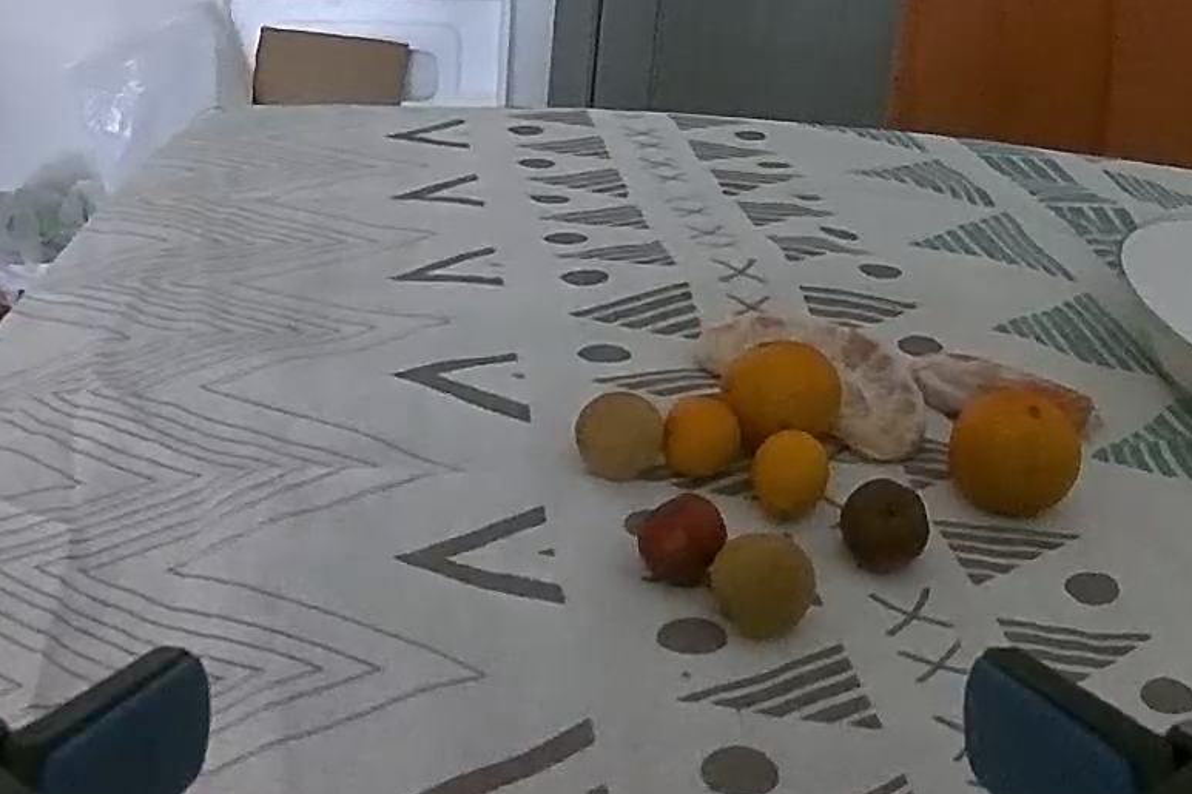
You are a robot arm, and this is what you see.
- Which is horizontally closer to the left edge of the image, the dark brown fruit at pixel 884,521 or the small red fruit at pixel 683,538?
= the small red fruit
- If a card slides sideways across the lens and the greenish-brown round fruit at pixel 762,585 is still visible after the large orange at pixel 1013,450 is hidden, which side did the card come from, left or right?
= right
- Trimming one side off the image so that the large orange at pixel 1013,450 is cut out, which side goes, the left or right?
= right
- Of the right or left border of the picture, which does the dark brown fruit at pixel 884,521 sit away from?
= left
